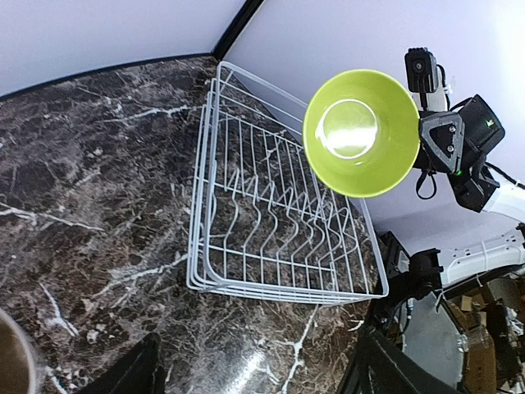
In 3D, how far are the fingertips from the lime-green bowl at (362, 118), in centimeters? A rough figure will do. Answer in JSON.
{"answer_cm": 22}
